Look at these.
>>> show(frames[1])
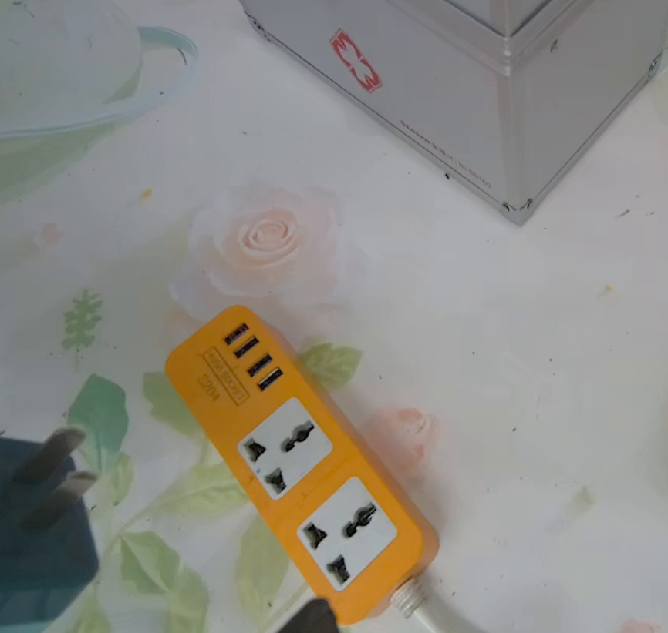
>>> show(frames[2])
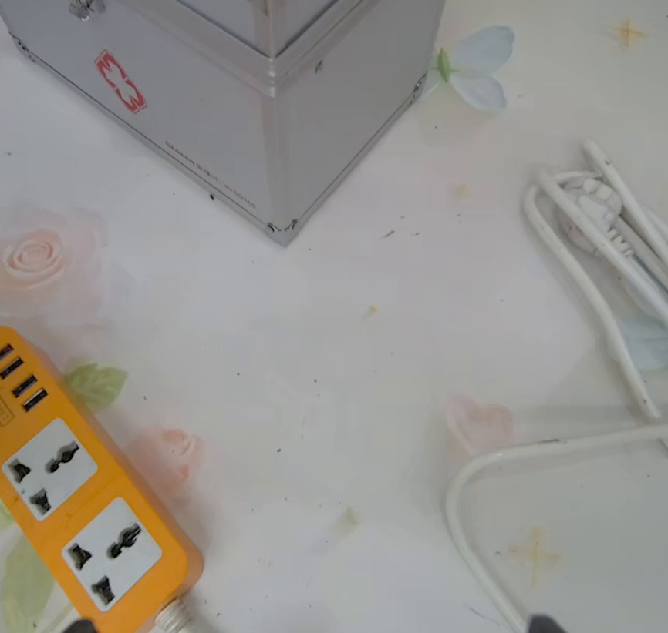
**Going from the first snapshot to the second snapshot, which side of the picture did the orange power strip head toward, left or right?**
left

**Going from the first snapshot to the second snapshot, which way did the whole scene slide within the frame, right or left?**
left

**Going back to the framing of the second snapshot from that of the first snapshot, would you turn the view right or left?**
right

